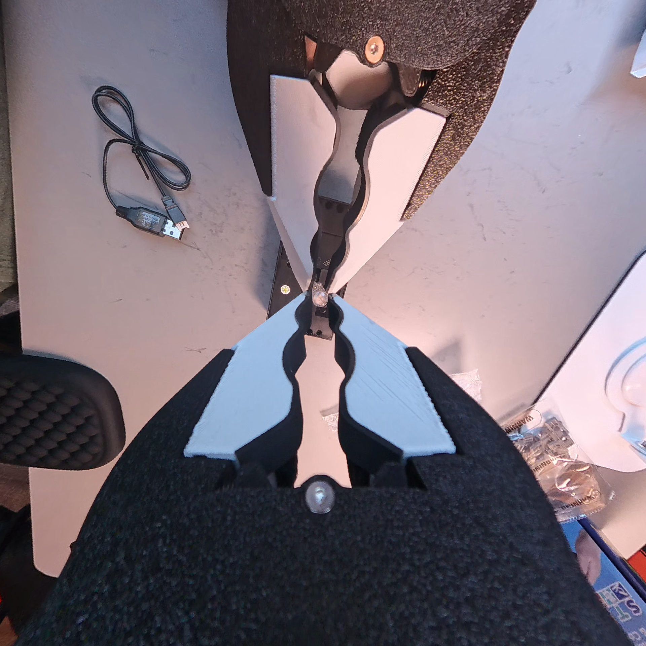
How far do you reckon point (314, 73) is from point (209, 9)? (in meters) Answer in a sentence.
The estimated distance from point (209, 9) to point (314, 73) is 0.142 meters.
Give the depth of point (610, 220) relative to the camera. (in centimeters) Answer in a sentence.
From the lens, point (610, 220) is about 21.4 centimeters away.
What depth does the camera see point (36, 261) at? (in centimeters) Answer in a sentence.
The camera is separated from point (36, 261) by 22.6 centimeters.
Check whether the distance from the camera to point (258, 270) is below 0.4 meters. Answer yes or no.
Yes.
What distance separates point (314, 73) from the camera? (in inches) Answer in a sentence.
Measured from the camera, point (314, 73) is 4.0 inches away.
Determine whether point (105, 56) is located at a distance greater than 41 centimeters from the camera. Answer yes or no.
No.
